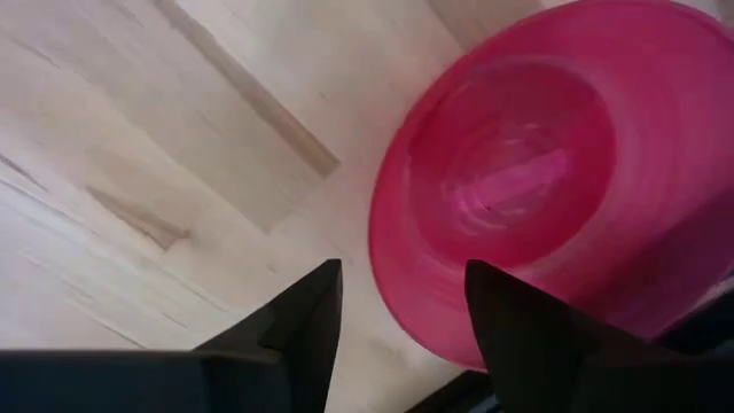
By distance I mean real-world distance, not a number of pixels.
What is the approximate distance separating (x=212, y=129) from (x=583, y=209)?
14.9cm

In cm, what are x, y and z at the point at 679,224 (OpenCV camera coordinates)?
(12.2, 0.6, 14.5)

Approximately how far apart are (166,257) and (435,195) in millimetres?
114

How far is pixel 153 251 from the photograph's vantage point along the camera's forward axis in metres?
0.153

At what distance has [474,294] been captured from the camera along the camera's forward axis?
0.098m

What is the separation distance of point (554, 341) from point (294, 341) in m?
0.045

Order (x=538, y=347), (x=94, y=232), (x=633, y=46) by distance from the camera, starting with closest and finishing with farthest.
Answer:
(x=538, y=347)
(x=633, y=46)
(x=94, y=232)

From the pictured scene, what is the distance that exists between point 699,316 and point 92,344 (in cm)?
27.5

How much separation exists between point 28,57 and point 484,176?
163 millimetres

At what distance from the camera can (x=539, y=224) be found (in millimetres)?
154

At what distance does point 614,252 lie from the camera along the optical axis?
0.153 metres

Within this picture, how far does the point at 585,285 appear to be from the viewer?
0.513 ft

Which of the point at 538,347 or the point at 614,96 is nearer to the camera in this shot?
the point at 538,347

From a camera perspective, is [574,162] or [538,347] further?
[574,162]

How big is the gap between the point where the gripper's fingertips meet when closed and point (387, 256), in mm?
49

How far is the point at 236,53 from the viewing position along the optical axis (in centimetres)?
12.4

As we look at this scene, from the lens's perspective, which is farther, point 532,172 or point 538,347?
point 532,172

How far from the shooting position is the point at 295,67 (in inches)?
5.00

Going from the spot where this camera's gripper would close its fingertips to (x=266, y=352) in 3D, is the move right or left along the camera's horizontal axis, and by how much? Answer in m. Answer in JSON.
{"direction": "left", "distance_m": 0.026}

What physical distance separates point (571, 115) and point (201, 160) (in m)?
0.139

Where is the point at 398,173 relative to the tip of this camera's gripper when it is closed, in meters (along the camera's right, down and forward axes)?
(0.001, -0.032, 0.035)

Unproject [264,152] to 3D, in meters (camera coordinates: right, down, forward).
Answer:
(-0.039, -0.021, 0.138)

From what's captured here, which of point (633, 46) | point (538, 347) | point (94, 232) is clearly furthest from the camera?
point (94, 232)

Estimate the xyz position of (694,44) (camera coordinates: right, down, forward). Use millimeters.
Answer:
(110, -56, 124)

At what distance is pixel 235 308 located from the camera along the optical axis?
0.166 metres

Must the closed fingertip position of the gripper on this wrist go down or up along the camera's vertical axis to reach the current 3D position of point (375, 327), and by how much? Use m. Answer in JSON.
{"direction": "down", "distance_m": 0.037}

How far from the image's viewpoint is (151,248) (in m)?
0.152
